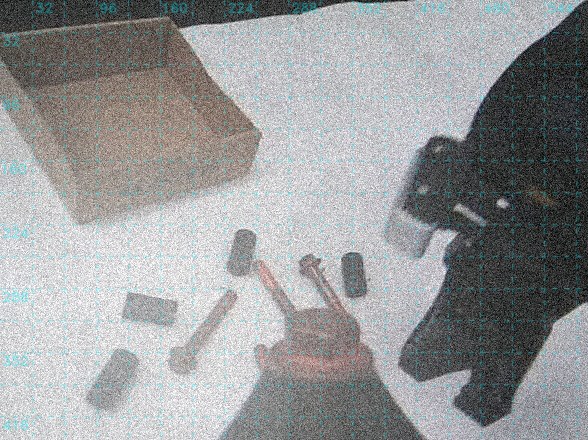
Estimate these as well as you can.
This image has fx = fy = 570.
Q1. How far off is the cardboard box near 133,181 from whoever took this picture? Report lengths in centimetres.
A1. 40.2 centimeters

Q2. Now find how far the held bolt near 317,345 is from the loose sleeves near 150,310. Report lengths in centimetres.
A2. 29.2 centimeters

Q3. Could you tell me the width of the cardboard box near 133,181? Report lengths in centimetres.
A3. 15.3 centimeters

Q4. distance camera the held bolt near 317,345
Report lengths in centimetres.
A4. 10.2 centimeters

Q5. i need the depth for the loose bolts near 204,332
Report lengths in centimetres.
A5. 38.3 centimeters

